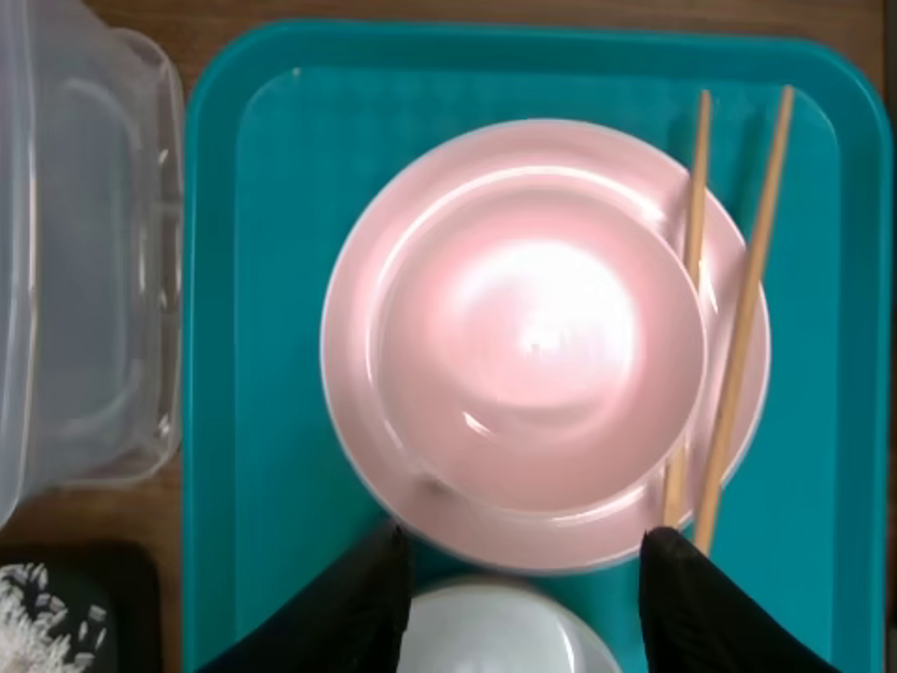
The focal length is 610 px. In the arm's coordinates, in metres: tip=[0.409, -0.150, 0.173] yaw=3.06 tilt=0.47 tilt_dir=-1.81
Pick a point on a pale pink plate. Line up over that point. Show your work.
Pale pink plate: pixel (516, 382)
Going straight down, the gripper lands at: (494, 419)
Error right in the image ≈ 0.010 m
Error up in the image ≈ 0.016 m
Image right, in the arm's axes = (cos(yaw), sin(yaw)) = (cos(3.06), sin(3.06)) = (-0.997, 0.082)
Image up, in the arm's axes = (-sin(yaw), cos(yaw)) = (-0.082, -0.997)
Move = error right × image right + error up × image up = 0.010 × (-0.997, 0.082) + 0.016 × (-0.082, -0.997) = (-0.011, -0.015) m
New position = tip + move = (0.409, -0.150) + (-0.011, -0.015) = (0.398, -0.165) m
Length of the move = √((-0.011)² + (-0.015)²) = 0.019 m
Lined up already (within 0.02 m)? 0.019 < 0.02, so yes
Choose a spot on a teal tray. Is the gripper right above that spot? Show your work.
Teal tray: pixel (329, 96)
Going straight down, the gripper lands at: (494, 419)
Error right in the image ≈ -0.074 m
Error up in the image ≈ 0.139 m
Image right, in the arm's axes = (cos(yaw), sin(yaw)) = (cos(3.06), sin(3.06)) = (-0.997, 0.082)
Image up, in the arm's axes = (-sin(yaw), cos(yaw)) = (-0.082, -0.997)
Move = error right × image right + error up × image up = -0.074 × (-0.997, 0.082) + 0.139 × (-0.082, -0.997) = (0.062, -0.145) m
New position = tip + move = (0.409, -0.150) + (0.062, -0.145) = (0.471, -0.295) m
Length of the move = √(0.062² + (-0.145)²) = 0.158 m
Lined up (within 0.02 m)? 0.158 ≥ 0.02, so no
